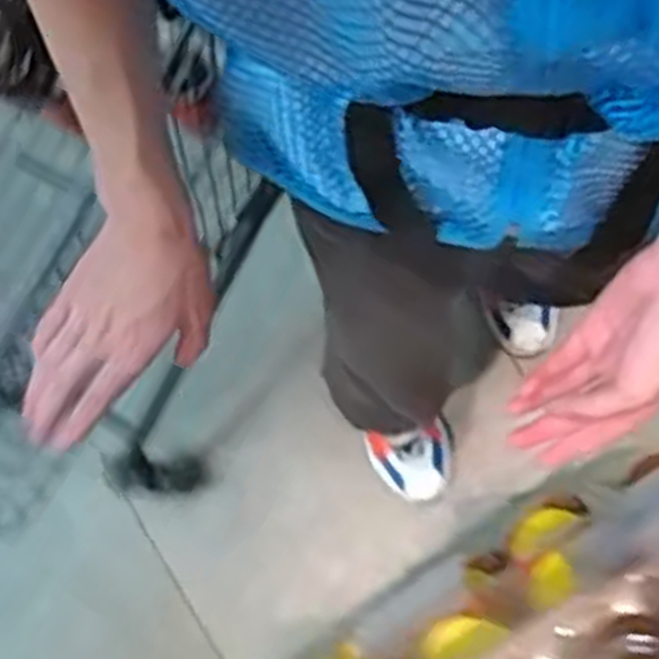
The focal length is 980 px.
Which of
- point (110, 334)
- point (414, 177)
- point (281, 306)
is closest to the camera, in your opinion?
point (414, 177)

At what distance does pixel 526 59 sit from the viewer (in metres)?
0.378

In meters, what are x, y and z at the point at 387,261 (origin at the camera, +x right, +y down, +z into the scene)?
(0.078, -0.091, 1.292)

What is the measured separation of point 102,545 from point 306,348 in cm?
42.7

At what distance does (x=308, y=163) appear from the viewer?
600mm

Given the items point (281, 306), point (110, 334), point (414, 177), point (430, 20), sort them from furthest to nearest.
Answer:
1. point (281, 306)
2. point (110, 334)
3. point (414, 177)
4. point (430, 20)

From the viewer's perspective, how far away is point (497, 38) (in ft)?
1.211

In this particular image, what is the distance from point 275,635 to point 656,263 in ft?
3.627

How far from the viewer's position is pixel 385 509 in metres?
1.494

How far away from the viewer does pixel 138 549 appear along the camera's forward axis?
1.616 meters

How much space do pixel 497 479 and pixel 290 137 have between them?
988 mm

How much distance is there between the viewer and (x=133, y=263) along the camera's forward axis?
64.5 centimetres

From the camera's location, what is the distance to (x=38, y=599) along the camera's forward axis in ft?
4.988

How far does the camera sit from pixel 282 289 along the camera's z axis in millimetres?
1570

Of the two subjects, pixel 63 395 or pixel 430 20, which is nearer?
pixel 430 20

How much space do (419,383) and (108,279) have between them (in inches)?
27.65

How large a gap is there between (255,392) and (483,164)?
1.053 m

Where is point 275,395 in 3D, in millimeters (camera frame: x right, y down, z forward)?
(-80, 101, 1587)

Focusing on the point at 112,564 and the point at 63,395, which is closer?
the point at 63,395

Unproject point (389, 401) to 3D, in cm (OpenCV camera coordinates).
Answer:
(8.2, 9.3, 129.2)

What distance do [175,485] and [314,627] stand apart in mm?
283

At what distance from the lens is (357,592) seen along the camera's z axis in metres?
1.460
